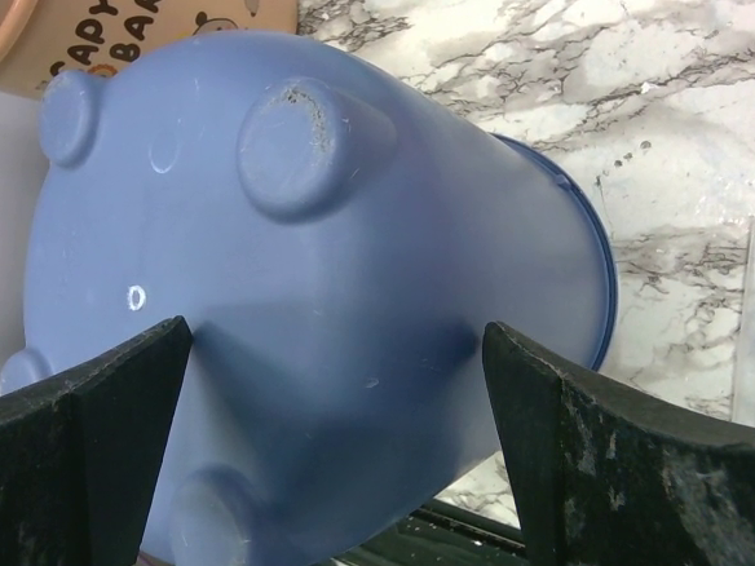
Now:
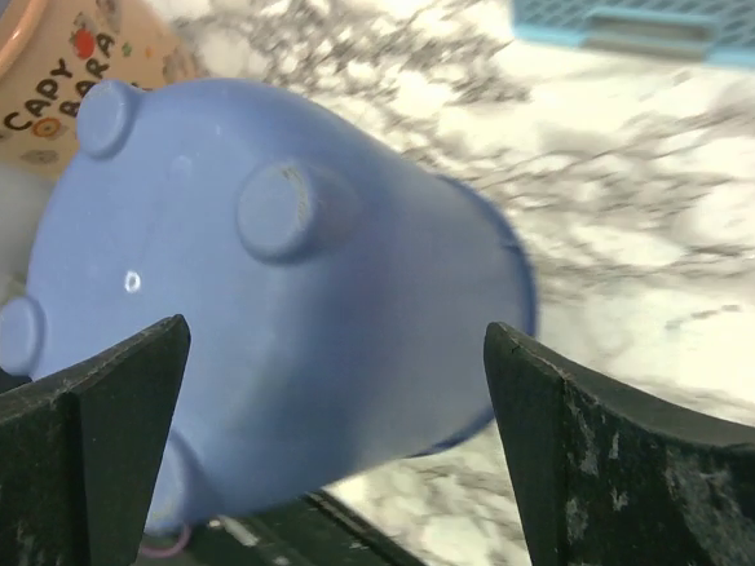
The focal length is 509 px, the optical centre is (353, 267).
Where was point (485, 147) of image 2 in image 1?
hidden
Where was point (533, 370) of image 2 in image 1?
on the gripper
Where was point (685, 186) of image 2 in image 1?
[568, 48]
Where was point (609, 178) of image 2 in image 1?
[498, 68]
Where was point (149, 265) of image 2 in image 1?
moved
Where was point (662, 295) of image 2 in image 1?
[579, 157]
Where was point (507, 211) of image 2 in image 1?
hidden
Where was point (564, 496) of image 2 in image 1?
on the gripper
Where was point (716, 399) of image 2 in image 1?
[661, 237]
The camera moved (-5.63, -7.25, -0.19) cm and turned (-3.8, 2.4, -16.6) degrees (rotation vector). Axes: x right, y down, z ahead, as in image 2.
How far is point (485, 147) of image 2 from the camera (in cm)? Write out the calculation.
In image 1: hidden, so can't triangulate
Estimated depth ≈ 42.3 cm
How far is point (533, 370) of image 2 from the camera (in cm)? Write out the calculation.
In image 1: it moves with the camera, so can't triangulate
Estimated depth ≈ 10.7 cm
